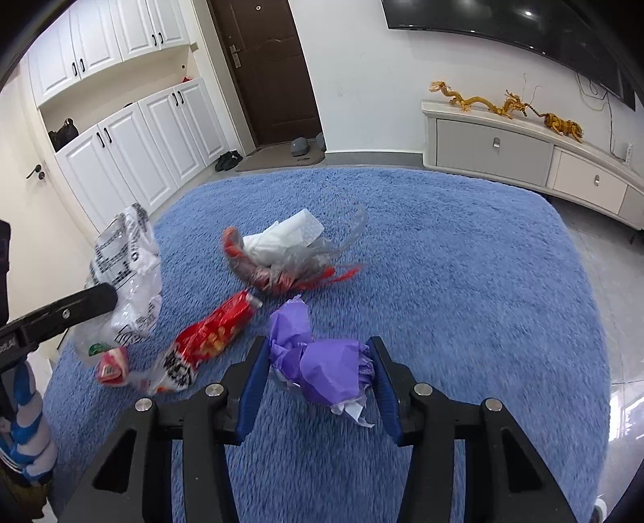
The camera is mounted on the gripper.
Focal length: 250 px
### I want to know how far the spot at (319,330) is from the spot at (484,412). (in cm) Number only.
11.2

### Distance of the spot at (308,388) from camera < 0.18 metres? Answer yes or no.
Yes.

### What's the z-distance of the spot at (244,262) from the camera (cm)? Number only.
16.9

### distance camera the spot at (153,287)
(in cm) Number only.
12.3

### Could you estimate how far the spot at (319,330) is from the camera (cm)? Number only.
15.6

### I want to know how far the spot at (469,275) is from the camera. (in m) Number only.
0.154

